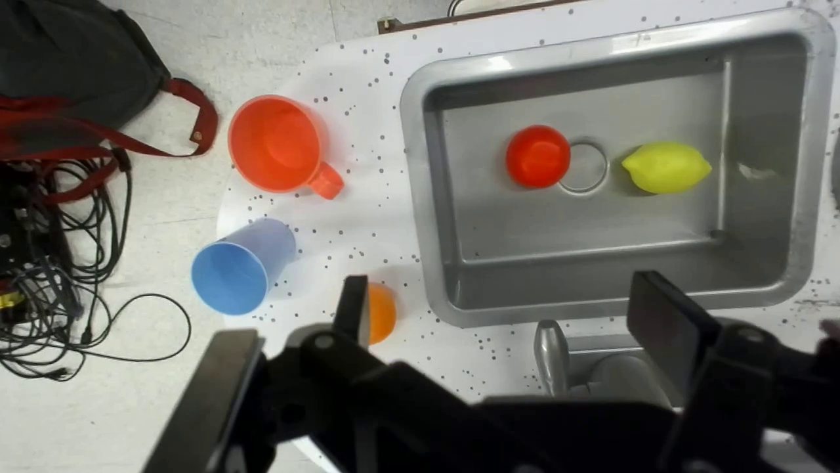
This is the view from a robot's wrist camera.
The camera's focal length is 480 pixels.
[request] Leave the leftmost of the two items and take the other. Which one gets taken, the drain or the orange ball?
[reply] the drain
[request] Taking the top-left corner as the origin, which would have the maximum y pixel coordinate, the red-orange cup at 272,144 or the blue cup at 271,242?
[reply] the blue cup
[request] A person stands in front of the camera, facing it. Which of their hands, right or left, is nearer to the lemon?
[reply] left
[request] If paint floods the photo upward from the bottom, does the drain stay clear of it longer than the blue cup at 271,242?
[reply] yes
[request] Sweeping upward from the bottom border of the picture, would the orange ball be reached after the drain?
[reply] no
[request] Would someone who claims the drain lies right of the image centre be mistaken?
[reply] no
